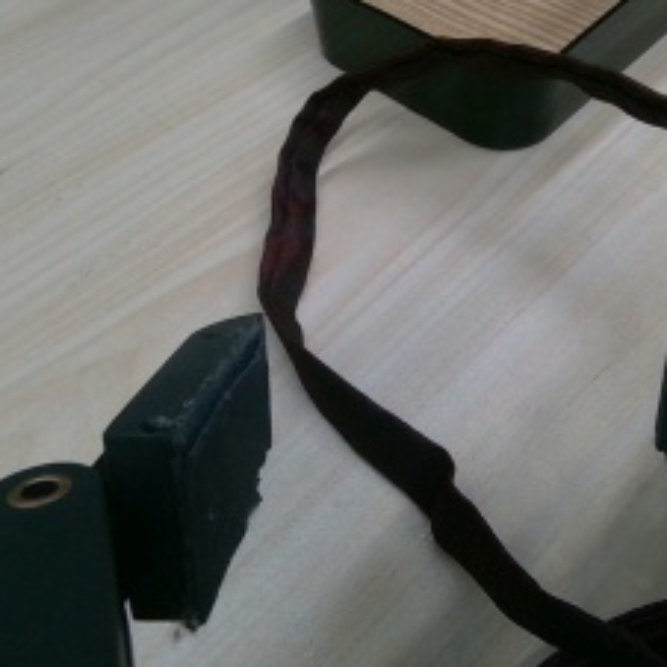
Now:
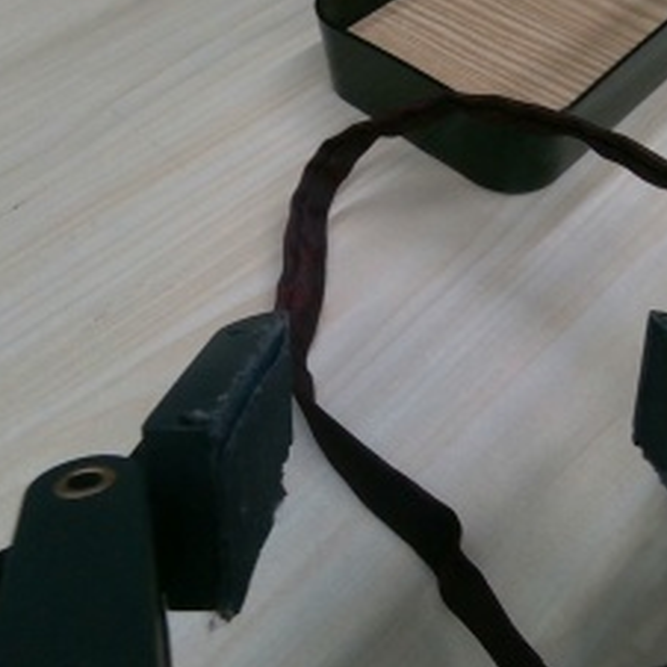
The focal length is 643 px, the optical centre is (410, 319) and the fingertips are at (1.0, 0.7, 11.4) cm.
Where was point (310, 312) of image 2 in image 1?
[299, 264]
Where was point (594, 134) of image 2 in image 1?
[585, 72]
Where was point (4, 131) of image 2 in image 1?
out of view
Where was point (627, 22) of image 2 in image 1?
out of view
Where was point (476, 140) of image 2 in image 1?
[468, 99]
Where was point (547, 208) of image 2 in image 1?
[539, 163]
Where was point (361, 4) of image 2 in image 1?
out of view
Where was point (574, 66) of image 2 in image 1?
[563, 26]
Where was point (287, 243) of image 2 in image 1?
[275, 197]
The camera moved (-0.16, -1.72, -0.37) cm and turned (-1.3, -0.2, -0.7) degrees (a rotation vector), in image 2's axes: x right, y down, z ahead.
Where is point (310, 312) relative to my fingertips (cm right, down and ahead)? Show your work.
In image 1: (299, 264)
Lens distortion: small
With the camera's turn undone = (299, 264) rotated by (1.3, 0.2, 0.7) degrees = (302, 248)
Parallax in y = 248 − 312 = -64 px
Pixels from centre = 248 − 319 = -71 px
Depth = (focal length × move down − pixels from centre × move ahead) / parallax = (643 × (-1.72) − (-71) × (-0.37)) / (-64) = (-1105.96 − 26.27) / (-64) = -1132.23 / (-64) = 17.7 cm
Right of the camera = (x − centre x) × depth / focal length = (310 − 410) × 17.7 / 643 = -2.8 cm
Down from the camera = (y − centre y) × depth / focal length = (312 − 319) × 17.7 / 643 = -0.2 cm
From the fingertips = (right, down, depth) − fingertips = (-2.8, -0.2, 17.7) − (1.0, 0.7, 11.4) = (-3.8, -0.9, 6.3) cm
Between the fingers? no
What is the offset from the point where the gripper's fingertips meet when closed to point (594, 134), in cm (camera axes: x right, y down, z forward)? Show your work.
In image 1: (585, 72)
Lens distortion: small
With the camera's turn undone = (585, 72) rotated by (1.3, 0.2, 0.7) degrees = (592, 57)
Parallax in y = 57 − 134 = -77 px
Pixels from centre = 57 − 319 = -262 px
Depth = (focal length × move down − pixels from centre × move ahead) / parallax = (643 × (-1.72) − (-262) × (-0.37)) / (-77) = (-1105.96 − 96.94) / (-77) = -1202.9 / (-77) = 15.6 cm
Right of the camera = (x − centre x) × depth / focal length = (594 − 410) × 15.6 / 643 = 4.5 cm
Down from the camera = (y − centre y) × depth / focal length = (134 − 319) × 15.6 / 643 = -4.5 cm
From the fingertips = (right, down, depth) − fingertips = (4.5, -4.5, 15.6) − (1.0, 0.7, 11.4) = (3.5, -5.2, 4.2) cm
Between the fingers? no
